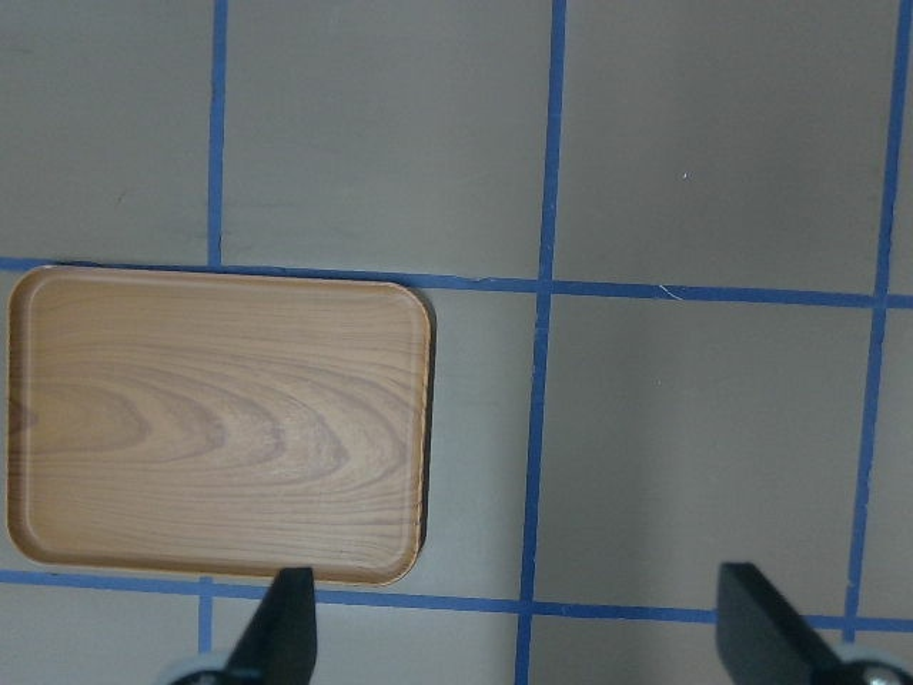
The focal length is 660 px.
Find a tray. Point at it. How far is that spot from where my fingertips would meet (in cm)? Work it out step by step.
Where the fingertips would meet: at (511, 582), depth ≈ 16.0 cm
Tray: at (210, 421), depth ≈ 49.6 cm
Forward = object depth − fingertip depth = 49.6 − 16.0 = 33.6 cm
Right of the fingertips ≈ -20.0 cm
Down from the fingertips ≈ 0.0 cm
Total distance = √(forward² + right² + down²) = √(33.6² + (-20.0)² + 0.0²) = 39.1 cm
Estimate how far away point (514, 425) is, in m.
0.493
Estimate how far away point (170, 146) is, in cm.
48.7
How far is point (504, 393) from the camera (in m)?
0.492
